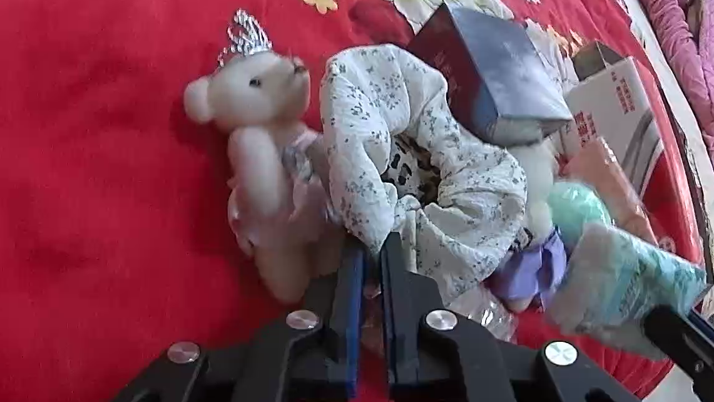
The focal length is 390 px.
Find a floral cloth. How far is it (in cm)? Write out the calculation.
Pixel: (377, 92)
Edge pixels: (325, 72), (495, 268)
Apparent size = sqrt((495 - 325)^2 + (268 - 72)^2) = 259 px
Physical size ≈ 9.1 cm
Distance from the camera = focal length * physical size / apparent size = 390 * 9.1 / 259 = 13.7 cm
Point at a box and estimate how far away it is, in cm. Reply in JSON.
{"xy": [502, 92], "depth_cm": 18.0}
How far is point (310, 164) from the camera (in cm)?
14.5
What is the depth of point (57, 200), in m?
0.112
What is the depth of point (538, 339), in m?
0.201
